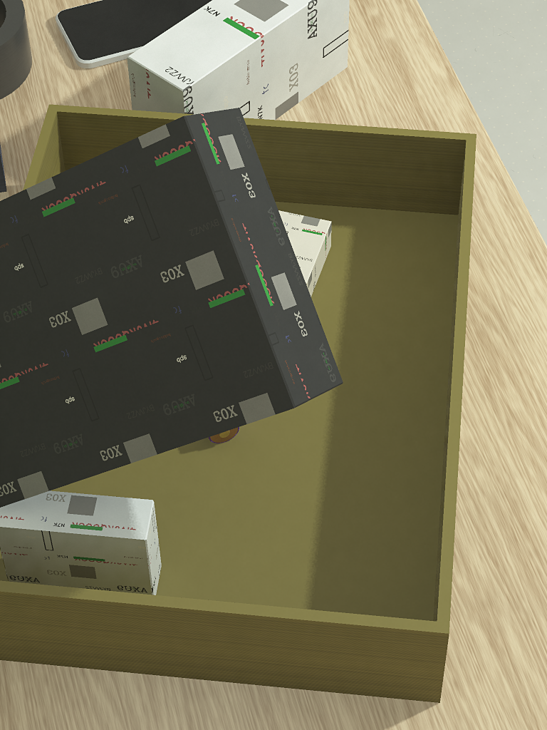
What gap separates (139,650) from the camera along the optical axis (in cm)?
94.5

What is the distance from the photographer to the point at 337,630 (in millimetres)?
905

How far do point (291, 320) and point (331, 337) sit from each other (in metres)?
0.26

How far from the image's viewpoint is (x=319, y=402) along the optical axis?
3.579ft

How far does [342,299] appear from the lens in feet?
3.77

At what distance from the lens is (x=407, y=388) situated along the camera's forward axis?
109.8cm

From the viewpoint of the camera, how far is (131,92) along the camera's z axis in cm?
121.2

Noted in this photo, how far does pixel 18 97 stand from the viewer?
4.250ft

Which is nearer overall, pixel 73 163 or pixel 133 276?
pixel 133 276

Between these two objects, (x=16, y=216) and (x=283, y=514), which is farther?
(x=283, y=514)

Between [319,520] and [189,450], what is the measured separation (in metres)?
0.10

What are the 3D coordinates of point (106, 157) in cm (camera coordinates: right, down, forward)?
(-8.7, -10.8, 86.8)

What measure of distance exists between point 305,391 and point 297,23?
453 mm

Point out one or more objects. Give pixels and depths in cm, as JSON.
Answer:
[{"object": "box", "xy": [242, 58], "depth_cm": 119.7}]

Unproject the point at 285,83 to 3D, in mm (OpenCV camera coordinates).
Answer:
(9, -212, 1258)

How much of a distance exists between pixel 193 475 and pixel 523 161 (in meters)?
1.31

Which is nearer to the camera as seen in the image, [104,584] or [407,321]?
[104,584]

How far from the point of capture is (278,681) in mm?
954
